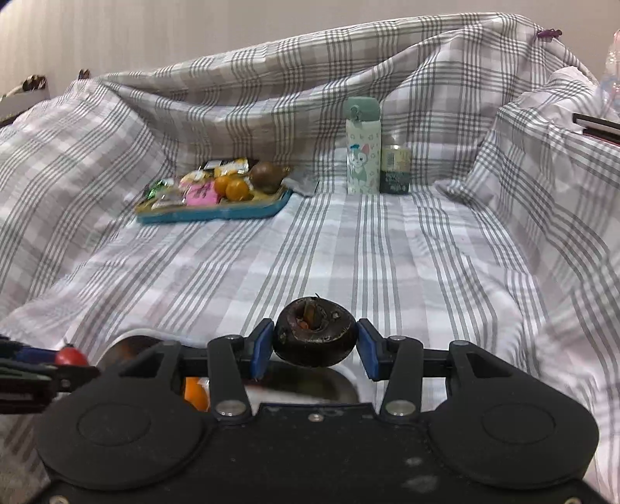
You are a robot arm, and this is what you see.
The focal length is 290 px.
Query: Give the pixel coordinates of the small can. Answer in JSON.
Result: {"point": [395, 168]}
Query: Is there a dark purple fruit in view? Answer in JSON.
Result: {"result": true}
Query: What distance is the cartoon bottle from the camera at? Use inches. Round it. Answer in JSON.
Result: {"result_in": 19}
